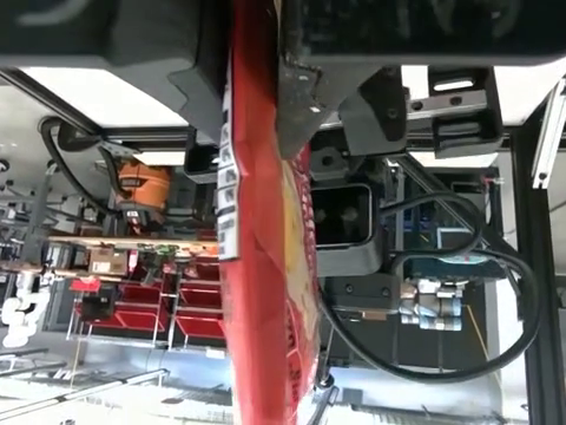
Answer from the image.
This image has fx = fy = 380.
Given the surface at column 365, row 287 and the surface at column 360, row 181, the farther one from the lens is the surface at column 365, row 287.
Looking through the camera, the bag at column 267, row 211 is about 73mm away.
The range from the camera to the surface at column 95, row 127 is 689mm.
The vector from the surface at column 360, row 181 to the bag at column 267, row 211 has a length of 160mm.
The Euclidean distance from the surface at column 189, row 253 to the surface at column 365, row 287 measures 3094mm.
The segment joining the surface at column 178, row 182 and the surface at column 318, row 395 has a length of 2518mm.
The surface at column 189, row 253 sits 3229mm from the camera.
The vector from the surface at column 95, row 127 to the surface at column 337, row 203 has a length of 605mm.
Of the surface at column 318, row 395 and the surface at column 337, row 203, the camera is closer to the surface at column 337, row 203.
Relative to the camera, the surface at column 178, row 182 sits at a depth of 2955mm.
